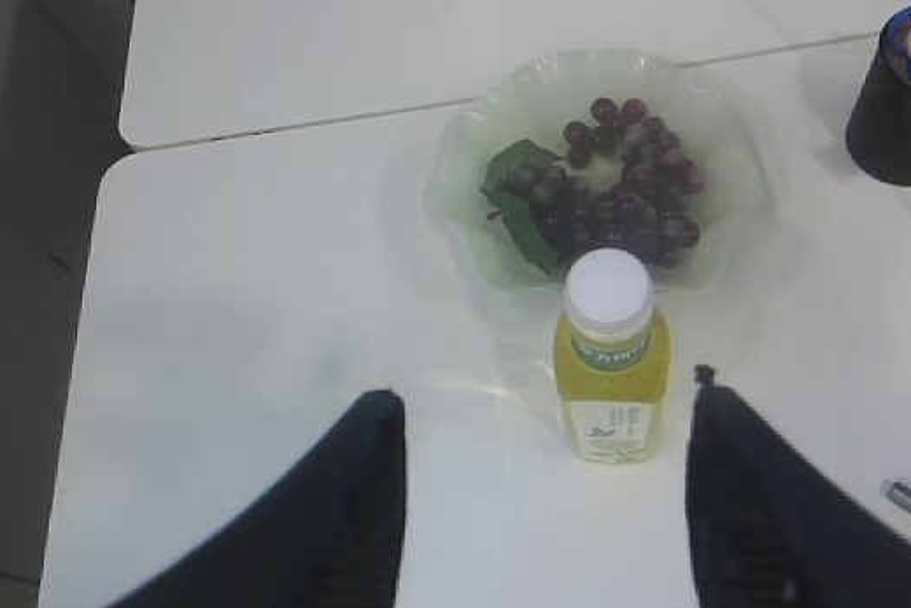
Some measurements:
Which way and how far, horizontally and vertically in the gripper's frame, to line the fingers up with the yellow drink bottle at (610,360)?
34 mm right, then 137 mm down.
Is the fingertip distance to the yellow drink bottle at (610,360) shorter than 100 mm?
No.
